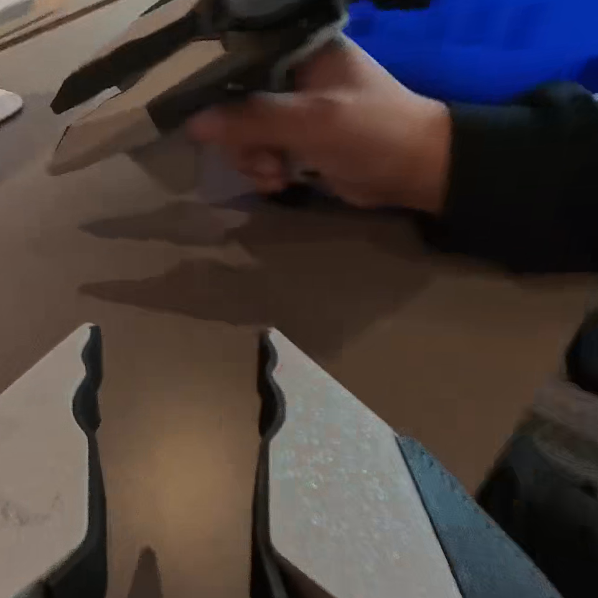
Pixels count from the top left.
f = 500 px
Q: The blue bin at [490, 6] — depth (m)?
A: ~0.363 metres
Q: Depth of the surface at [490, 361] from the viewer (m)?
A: ~0.254 metres
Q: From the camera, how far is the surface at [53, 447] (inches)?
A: ~3.1 inches
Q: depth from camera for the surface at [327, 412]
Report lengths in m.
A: ~0.100 metres
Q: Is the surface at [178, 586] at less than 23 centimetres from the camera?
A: yes
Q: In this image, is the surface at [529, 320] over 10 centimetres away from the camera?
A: yes
